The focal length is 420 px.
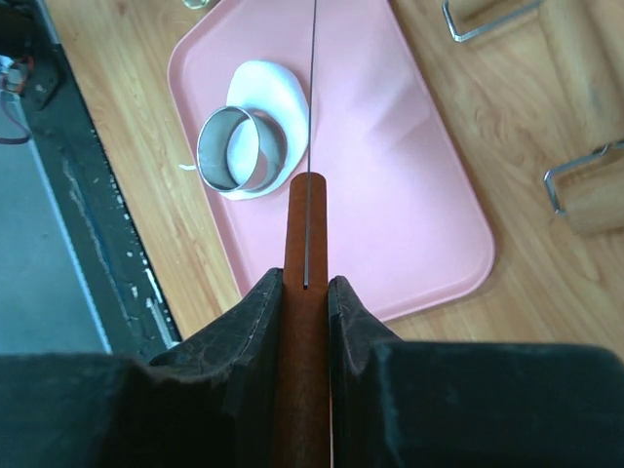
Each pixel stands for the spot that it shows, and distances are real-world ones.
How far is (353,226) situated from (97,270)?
1.173 feet

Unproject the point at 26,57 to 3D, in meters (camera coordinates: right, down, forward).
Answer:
(-0.377, -0.234, 0.558)

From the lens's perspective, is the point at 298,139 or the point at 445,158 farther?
the point at 298,139

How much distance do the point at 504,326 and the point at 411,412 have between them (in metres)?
0.28

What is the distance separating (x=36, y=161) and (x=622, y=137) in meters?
0.66

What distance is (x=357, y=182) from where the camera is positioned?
0.32 meters

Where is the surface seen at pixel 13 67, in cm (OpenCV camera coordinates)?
(-40.8, -22.7, 57.8)

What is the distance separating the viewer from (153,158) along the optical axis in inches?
17.84

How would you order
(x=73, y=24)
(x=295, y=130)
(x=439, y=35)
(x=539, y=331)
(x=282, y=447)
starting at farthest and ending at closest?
(x=73, y=24) → (x=295, y=130) → (x=439, y=35) → (x=539, y=331) → (x=282, y=447)

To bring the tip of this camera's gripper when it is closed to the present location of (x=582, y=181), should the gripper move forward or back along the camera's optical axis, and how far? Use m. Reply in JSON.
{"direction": "forward", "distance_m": 0.077}

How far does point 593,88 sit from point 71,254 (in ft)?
1.90

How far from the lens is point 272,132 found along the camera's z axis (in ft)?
1.14

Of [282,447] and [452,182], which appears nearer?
[282,447]

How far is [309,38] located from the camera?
1.110 ft

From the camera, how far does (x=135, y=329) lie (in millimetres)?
489

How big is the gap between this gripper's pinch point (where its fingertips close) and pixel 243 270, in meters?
0.25

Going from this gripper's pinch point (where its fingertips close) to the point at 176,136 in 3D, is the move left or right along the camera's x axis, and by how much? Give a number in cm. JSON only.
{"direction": "left", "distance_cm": 13.7}

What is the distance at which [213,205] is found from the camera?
401mm

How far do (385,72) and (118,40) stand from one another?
0.34m

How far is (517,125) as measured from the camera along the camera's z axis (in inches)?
10.33

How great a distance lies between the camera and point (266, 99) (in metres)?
0.35

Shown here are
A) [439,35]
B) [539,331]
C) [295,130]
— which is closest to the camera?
[539,331]

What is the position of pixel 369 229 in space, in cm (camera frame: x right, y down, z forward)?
(4.4, -0.3, 32.1)

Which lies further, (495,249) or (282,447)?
(495,249)

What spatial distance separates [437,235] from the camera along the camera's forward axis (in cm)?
29.2

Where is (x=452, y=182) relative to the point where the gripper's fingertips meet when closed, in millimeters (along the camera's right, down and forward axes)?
(98, -52, 135)

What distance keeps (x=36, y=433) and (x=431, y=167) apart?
28.7 cm
